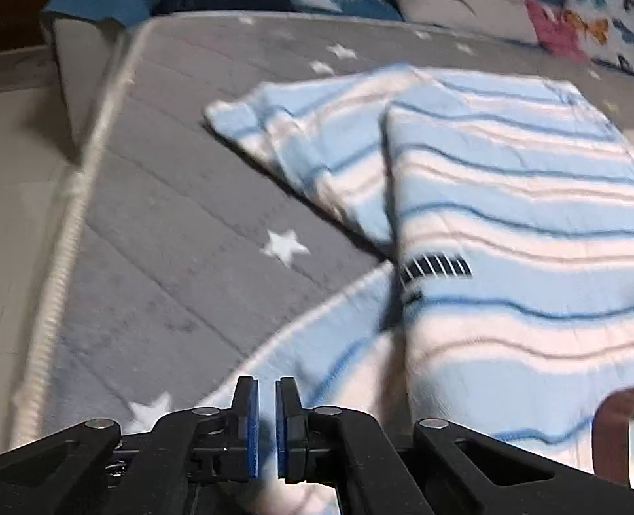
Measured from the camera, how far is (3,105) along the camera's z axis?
155.2 cm

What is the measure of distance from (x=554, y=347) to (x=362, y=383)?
4.07 inches

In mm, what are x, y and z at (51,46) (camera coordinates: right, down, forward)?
(-660, -547, 1027)

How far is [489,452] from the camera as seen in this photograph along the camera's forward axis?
0.08 metres

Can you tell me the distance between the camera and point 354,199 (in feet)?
0.89

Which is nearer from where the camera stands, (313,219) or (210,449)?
(210,449)

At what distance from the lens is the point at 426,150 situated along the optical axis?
11.99 inches

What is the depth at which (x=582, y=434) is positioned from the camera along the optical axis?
17.5 cm

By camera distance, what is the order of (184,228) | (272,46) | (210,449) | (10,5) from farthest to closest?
(10,5)
(272,46)
(184,228)
(210,449)

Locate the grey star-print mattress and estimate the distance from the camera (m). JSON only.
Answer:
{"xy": [165, 208], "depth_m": 0.258}

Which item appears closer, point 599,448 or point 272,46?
point 599,448

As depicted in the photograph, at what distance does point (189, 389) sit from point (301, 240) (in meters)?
0.10

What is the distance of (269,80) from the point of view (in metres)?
0.38

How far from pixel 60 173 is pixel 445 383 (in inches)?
56.58

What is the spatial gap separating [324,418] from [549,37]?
6.732 feet

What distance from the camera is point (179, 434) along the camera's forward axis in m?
0.09

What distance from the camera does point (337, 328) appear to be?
0.21m

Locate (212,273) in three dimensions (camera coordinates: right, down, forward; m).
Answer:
(-0.050, 0.008, 0.230)
